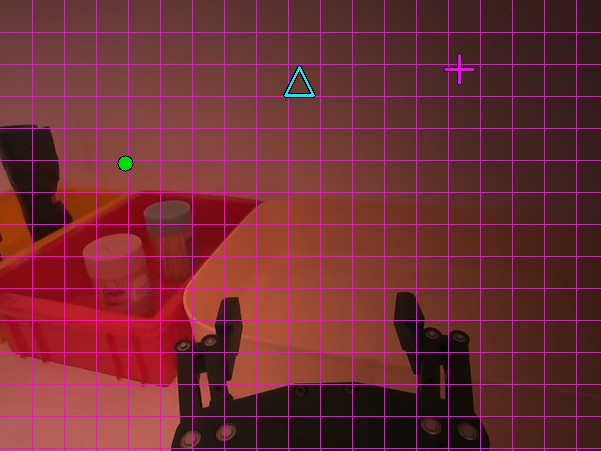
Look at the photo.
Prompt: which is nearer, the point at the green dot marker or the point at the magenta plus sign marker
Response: That's the point at the magenta plus sign marker.

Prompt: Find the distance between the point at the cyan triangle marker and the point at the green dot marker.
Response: Around 27.2 centimeters.

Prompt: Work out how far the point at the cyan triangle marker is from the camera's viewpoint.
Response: Looks like 40.0 centimeters.

